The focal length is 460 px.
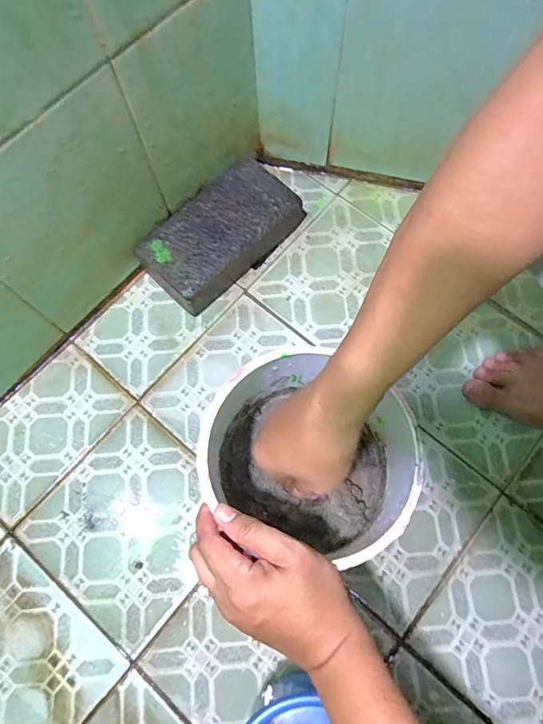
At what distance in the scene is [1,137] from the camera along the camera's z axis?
0.37m

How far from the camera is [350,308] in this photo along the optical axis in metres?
0.62

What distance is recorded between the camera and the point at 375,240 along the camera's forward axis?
0.65 meters

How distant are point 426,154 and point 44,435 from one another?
0.60m

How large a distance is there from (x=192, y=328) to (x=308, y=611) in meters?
0.39

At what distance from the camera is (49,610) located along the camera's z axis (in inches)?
19.95

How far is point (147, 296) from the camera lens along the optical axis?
0.63 m

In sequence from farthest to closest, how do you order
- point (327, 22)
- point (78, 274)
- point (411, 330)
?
point (78, 274) > point (327, 22) > point (411, 330)

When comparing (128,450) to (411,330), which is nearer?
(411,330)

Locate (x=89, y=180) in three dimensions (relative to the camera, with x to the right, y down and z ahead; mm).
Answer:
(-183, -183, 465)

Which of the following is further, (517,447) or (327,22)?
(517,447)

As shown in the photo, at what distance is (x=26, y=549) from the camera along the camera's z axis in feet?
1.73

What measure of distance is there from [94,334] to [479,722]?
619 mm

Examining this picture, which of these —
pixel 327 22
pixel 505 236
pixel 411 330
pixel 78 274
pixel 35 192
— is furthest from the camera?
pixel 78 274

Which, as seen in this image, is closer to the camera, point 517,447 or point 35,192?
point 35,192

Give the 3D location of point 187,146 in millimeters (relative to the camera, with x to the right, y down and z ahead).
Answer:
(-100, -256, 551)

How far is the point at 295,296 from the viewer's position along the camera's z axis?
2.062 feet

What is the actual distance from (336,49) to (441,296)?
40.6cm

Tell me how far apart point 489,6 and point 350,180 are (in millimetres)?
274

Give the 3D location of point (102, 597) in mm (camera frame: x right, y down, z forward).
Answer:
(-187, 260, 512)

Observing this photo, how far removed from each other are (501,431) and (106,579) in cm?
49.5

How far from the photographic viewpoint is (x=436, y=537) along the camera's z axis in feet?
1.74

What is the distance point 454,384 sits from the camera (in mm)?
584
